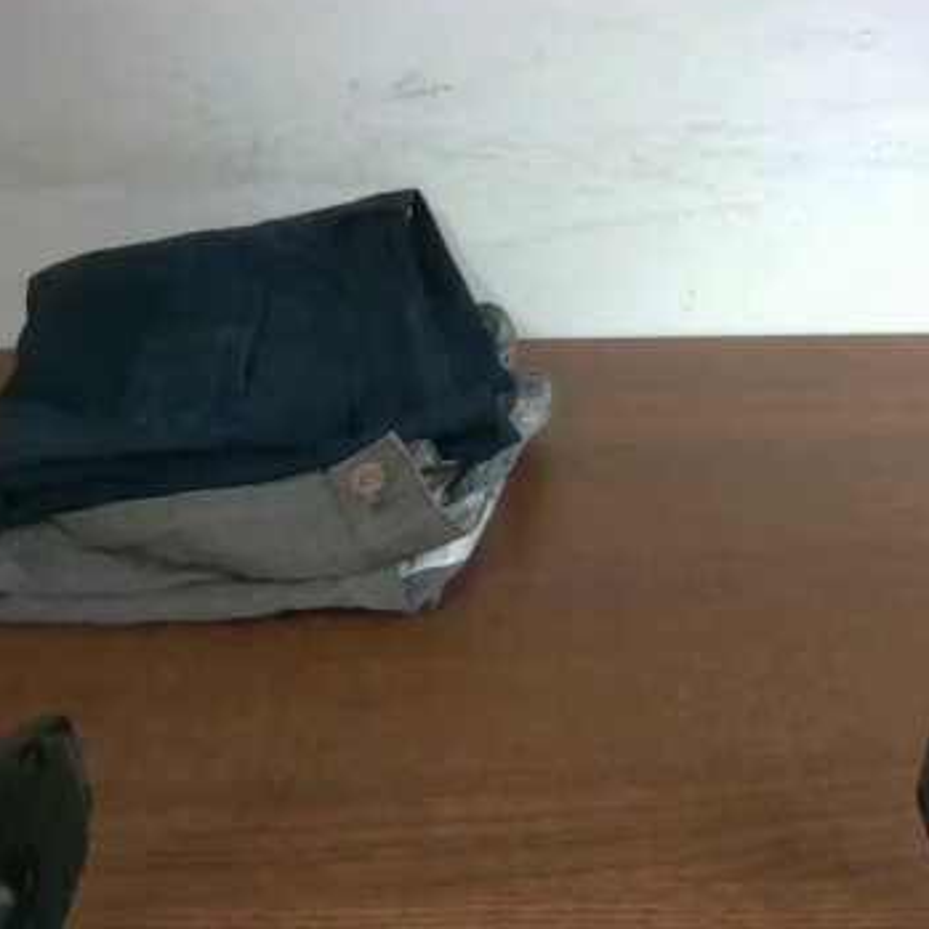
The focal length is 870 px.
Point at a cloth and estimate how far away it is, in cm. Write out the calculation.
Position in the image: (232, 352)
Endpoints: (5, 386), (483, 323)
Apparent size = √((483 - 5)² + (386 - 323)²) = 482 px
True size ≈ 24.2 cm
Distance = focal length × true size / apparent size = 870 × 24.2 / 482 = 43.7 cm
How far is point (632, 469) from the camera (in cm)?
47.4
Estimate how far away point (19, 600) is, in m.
0.361
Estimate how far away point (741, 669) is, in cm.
34.3
